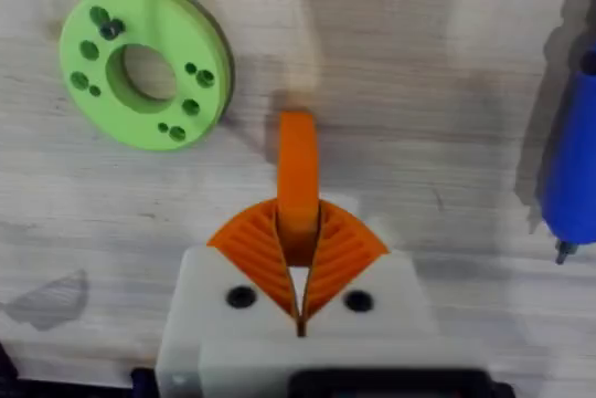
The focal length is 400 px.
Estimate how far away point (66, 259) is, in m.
0.325
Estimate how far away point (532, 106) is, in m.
0.229
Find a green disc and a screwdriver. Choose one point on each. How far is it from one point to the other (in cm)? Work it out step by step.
Green disc: pixel (157, 125), depth: about 23.0 cm
Screwdriver: pixel (591, 192), depth: about 20.9 cm
Offset across the image: about 23.5 cm
Depth offset = 23.0 - 20.9 = 2.1 cm
Straight-line distance = sqrt(offset across the image^2 + depth offset^2) = sqrt(23.5^2 + 2.1^2) = 23.6 cm
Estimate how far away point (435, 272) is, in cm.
30.4
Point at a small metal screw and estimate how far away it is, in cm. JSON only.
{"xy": [113, 28], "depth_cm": 19.3}
